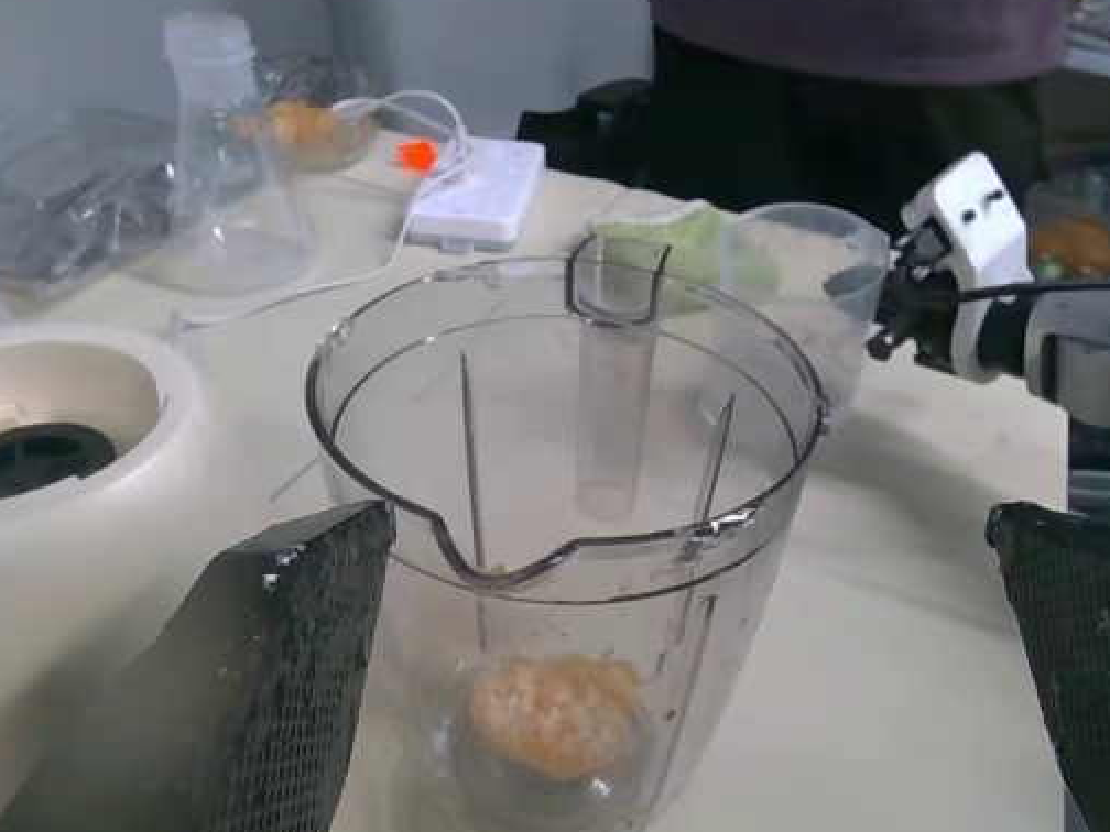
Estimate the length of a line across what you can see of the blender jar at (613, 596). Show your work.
Real span ≈ 18.3 cm
Edges: (530, 259), (666, 806)
Span in pixels = √((666 − 530)² + (806 − 259)²) = 564 px
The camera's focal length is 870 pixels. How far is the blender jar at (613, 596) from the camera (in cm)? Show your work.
Depth = focal length × real span ÷ span in pixels = 870 × 18.3 ÷ 564 = 28.2 cm
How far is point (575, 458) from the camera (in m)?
0.298
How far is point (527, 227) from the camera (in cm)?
70.6
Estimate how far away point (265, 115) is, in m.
0.571
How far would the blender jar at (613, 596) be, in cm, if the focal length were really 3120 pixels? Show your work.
Depth = focal length × real span ÷ span in pixels = 3120 × 18.3 ÷ 564 = 101.2 cm
